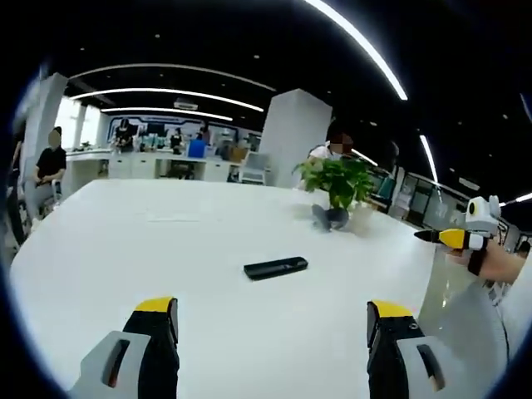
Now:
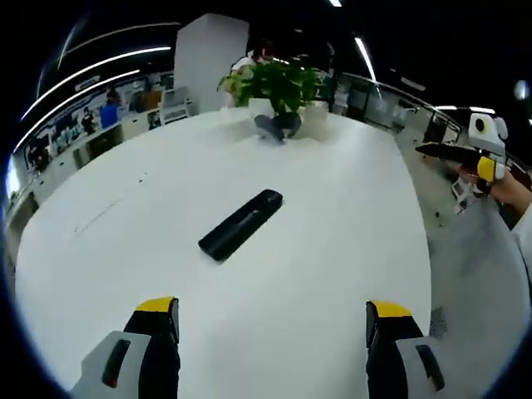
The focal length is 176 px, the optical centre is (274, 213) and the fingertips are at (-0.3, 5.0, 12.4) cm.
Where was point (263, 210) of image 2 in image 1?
[292, 267]
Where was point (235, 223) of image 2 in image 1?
[272, 266]
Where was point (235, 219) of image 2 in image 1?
[273, 264]
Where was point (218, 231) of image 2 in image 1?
[259, 265]
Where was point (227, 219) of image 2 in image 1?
[268, 262]
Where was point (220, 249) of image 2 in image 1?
[257, 275]
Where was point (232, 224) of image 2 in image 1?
[270, 265]
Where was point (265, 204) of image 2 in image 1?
[295, 264]
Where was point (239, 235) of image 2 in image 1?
[272, 273]
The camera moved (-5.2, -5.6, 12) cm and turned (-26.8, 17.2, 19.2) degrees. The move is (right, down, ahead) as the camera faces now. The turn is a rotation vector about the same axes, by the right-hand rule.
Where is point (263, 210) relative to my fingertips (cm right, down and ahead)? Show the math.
Same point in image 1: (292, 267)
Lens distortion: too large to triangulate
Estimated depth ≈ 26.0 cm
Right of the camera = (x - centre x) · depth / focal length = (263 - 274) · 26.0 / 176 = -1.6 cm
Down from the camera = (y - centre y) · depth / focal length = (210 - 213) · 26.0 / 176 = -0.4 cm
Offset = (right, down, depth) - fingertips = (-1.6, -0.4, 26.0) - (-0.3, 5.0, 12.4) = (-1.3, -5.4, 13.6) cm
If I closed now, would that point be between the fingertips? no
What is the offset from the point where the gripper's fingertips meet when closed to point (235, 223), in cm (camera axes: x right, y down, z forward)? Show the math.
Same point in image 1: (272, 266)
Lens distortion: too large to triangulate
Estimated depth ≈ 23.4 cm
Right of the camera = (x - centre x) · depth / focal length = (235 - 274) · 23.4 / 176 = -5.2 cm
Down from the camera = (y - centre y) · depth / focal length = (223 - 213) · 23.4 / 176 = 1.3 cm
Offset = (right, down, depth) - fingertips = (-5.2, 1.3, 23.4) - (-0.3, 5.0, 12.4) = (-4.9, -3.7, 11.0) cm
If I closed now, would that point be between the fingertips? no
